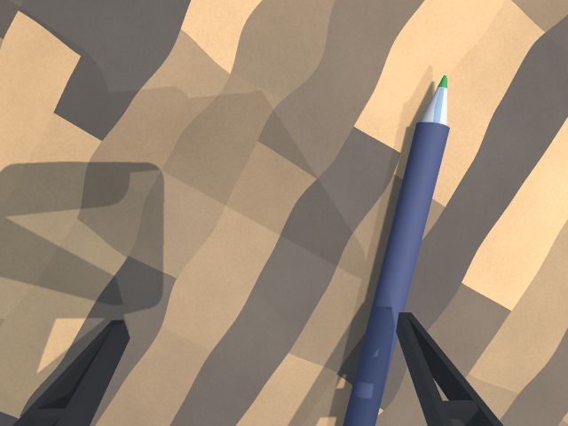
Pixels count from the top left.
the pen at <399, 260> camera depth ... 10 centimeters.
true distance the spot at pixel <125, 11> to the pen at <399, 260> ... 11 centimeters.
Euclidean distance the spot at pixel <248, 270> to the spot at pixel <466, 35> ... 10 centimeters.
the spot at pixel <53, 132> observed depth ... 10 centimeters.
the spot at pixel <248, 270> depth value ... 11 centimeters.
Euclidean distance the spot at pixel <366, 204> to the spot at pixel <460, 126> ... 4 centimeters.
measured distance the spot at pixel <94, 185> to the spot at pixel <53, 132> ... 2 centimeters.
